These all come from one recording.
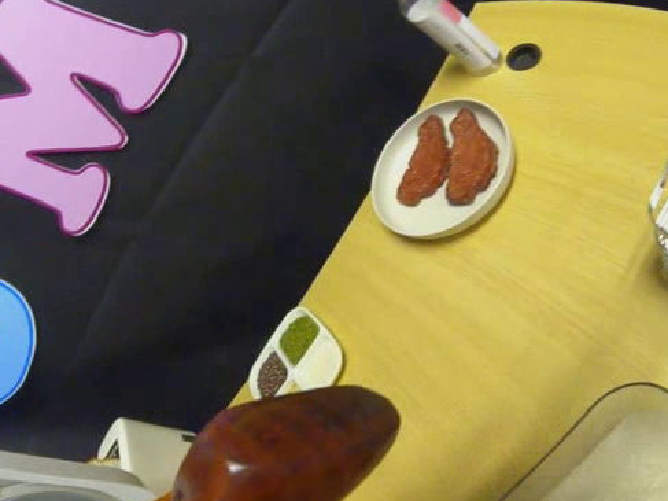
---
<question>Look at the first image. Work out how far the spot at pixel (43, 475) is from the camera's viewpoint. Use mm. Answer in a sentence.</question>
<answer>Along the camera's viewing axis, the spot at pixel (43, 475) is 243 mm out.</answer>
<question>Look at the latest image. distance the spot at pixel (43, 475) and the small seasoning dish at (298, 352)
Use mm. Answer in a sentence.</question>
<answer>The direct distance between the spot at pixel (43, 475) and the small seasoning dish at (298, 352) works out to 390 mm.</answer>
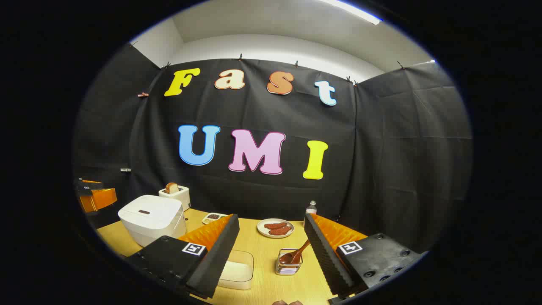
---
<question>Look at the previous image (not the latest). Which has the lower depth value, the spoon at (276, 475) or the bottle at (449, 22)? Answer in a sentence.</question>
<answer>Between the bottle at (449, 22) and the spoon at (276, 475), the nearer to the camera turns out to be the spoon.</answer>
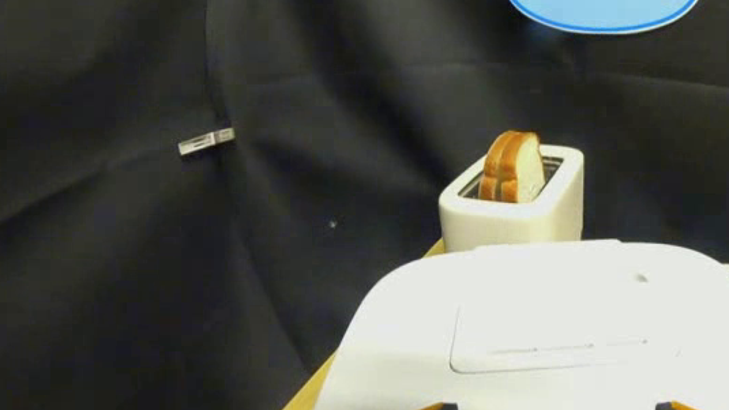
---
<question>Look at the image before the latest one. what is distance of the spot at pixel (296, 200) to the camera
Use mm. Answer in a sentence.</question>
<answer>The range from the camera to the spot at pixel (296, 200) is 932 mm.</answer>
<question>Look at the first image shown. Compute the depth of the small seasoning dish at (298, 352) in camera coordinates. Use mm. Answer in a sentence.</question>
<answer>The distance between the camera and the small seasoning dish at (298, 352) comes out to 591 mm.</answer>
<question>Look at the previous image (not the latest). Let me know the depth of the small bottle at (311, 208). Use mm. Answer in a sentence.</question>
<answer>Seen from the camera, the small bottle at (311, 208) lies at a depth of 692 mm.</answer>
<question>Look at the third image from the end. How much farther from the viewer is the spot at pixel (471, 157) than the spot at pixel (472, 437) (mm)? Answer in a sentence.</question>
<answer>How much farther the spot at pixel (471, 157) is than the spot at pixel (472, 437) from the camera: 145 mm.</answer>
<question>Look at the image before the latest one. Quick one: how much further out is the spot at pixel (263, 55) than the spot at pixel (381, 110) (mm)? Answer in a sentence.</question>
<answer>The extra depth of the spot at pixel (263, 55) over the spot at pixel (381, 110) is 198 mm.</answer>
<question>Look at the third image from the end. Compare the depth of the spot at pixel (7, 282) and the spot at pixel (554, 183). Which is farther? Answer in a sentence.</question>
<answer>Checking the spot at pixel (7, 282) against the spot at pixel (554, 183), the farther from the camera turns out to be the spot at pixel (7, 282).</answer>
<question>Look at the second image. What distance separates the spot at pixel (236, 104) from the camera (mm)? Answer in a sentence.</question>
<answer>Seen from the camera, the spot at pixel (236, 104) lies at a depth of 886 mm.</answer>
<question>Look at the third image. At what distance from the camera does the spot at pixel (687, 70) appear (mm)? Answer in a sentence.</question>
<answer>The spot at pixel (687, 70) lies at roughly 416 mm from the camera.</answer>
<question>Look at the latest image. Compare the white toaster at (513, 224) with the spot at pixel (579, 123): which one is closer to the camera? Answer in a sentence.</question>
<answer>In the comparison between the white toaster at (513, 224) and the spot at pixel (579, 123), the closer to the camera is the white toaster at (513, 224).</answer>
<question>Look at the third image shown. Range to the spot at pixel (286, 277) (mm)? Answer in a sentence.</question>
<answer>In camera coordinates, the spot at pixel (286, 277) has a depth of 841 mm.</answer>
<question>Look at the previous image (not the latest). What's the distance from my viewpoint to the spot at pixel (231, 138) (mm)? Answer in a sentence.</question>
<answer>Looking through the camera, the spot at pixel (231, 138) is about 880 mm away.</answer>
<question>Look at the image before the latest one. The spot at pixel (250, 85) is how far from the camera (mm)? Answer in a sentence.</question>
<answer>Looking through the camera, the spot at pixel (250, 85) is about 890 mm away.</answer>
